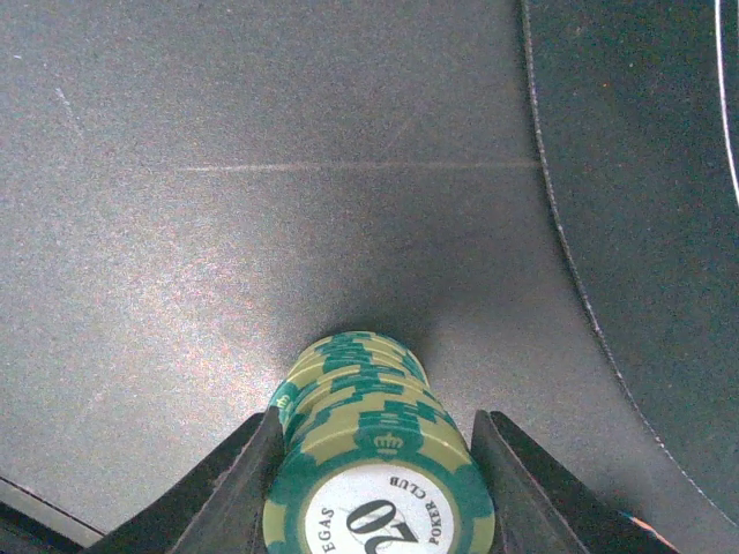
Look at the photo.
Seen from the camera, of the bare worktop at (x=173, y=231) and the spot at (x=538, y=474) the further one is the bare worktop at (x=173, y=231).
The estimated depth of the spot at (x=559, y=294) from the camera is 124 millimeters.
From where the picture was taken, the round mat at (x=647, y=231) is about 118 millimeters away.
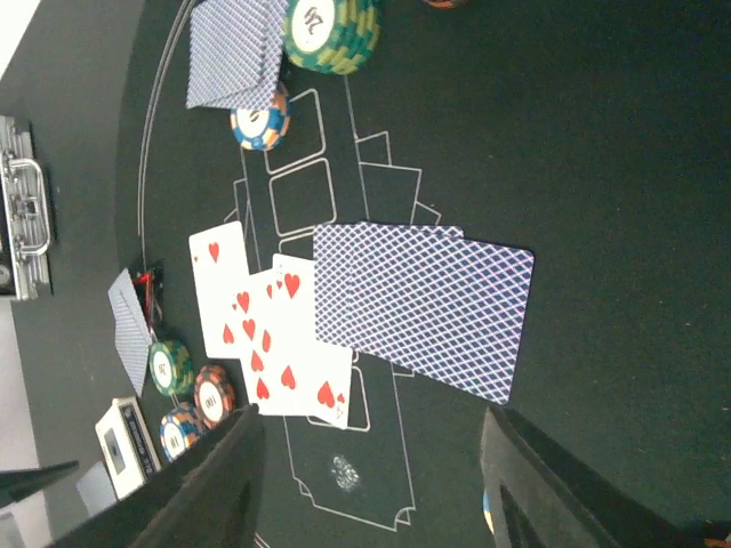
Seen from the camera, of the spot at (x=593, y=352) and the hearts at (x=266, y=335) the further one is the hearts at (x=266, y=335).
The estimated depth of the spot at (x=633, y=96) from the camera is 139 millimeters.
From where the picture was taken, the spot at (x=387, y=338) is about 209 millimeters away.
